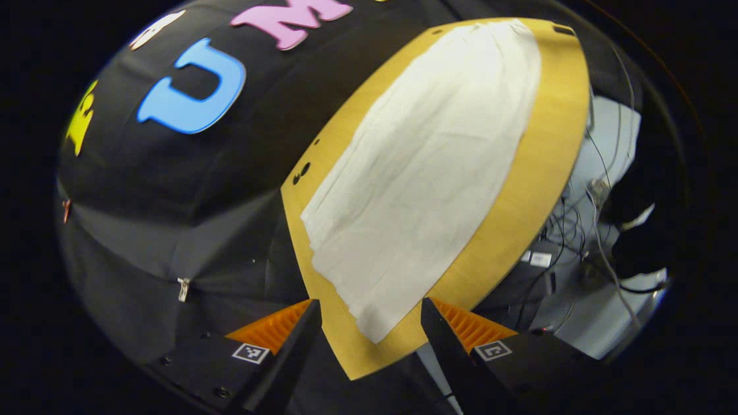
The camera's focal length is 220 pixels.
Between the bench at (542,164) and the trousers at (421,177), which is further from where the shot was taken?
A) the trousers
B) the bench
A

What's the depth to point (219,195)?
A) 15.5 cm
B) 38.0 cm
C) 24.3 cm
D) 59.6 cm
D

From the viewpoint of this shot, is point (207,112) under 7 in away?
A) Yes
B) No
B

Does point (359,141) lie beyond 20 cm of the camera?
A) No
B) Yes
B

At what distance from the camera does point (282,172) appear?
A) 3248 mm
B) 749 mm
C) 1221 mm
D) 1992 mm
B

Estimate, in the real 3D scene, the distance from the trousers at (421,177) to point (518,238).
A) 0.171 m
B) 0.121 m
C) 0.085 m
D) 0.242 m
A

